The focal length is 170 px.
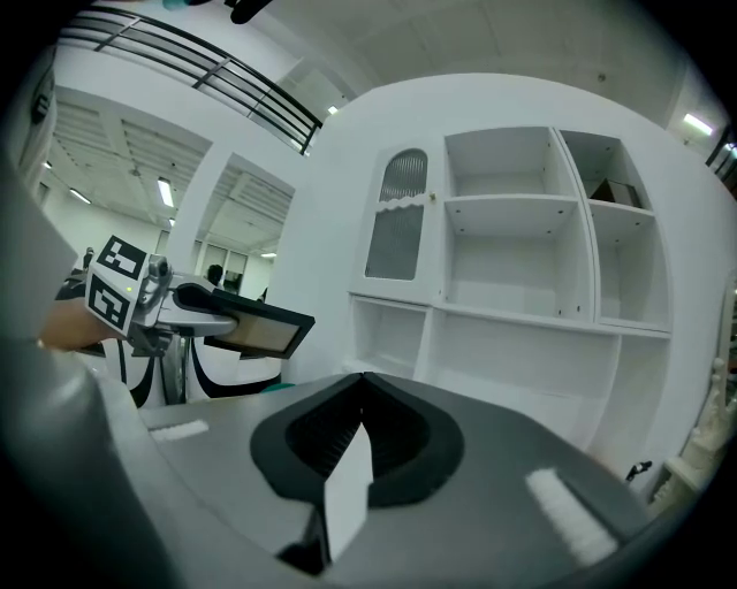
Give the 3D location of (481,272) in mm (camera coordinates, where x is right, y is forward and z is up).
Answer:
(437, 586, 72)

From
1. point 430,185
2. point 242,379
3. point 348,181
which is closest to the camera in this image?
point 430,185

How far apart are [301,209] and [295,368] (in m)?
1.38

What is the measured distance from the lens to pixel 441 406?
0.07 metres

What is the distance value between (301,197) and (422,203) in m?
1.54

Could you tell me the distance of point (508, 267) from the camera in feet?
1.74

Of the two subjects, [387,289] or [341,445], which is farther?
[387,289]

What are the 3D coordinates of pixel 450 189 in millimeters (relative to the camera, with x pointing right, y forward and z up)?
(301, 532, 362)

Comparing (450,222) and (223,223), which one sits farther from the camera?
(223,223)

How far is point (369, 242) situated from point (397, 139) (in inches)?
36.25

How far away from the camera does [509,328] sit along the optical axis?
499 millimetres

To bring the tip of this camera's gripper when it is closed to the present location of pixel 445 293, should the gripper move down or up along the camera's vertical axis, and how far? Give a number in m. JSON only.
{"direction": "up", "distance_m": 0.043}

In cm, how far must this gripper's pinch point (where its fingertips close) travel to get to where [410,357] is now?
64.0

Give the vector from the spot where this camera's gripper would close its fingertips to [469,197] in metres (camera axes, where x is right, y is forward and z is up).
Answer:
(0.307, 0.322, 0.326)

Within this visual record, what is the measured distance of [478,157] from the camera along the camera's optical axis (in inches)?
20.88

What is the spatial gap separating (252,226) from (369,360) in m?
4.00

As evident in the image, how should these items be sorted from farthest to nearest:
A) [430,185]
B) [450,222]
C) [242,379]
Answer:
[242,379], [450,222], [430,185]

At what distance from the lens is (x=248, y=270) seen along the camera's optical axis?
19.444 ft

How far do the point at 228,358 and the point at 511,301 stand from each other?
1281 millimetres

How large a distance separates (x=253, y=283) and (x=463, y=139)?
7.13 metres

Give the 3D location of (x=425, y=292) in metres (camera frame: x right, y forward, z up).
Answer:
(0.159, 0.451, -0.004)

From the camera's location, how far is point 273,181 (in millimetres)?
1606

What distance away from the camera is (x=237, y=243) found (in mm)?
4553

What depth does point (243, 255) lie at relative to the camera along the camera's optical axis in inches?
240.50

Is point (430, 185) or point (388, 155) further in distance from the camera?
point (388, 155)

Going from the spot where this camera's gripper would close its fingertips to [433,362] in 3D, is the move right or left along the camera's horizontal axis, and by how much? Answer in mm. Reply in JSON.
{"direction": "right", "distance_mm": 234}

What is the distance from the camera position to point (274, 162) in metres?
1.47
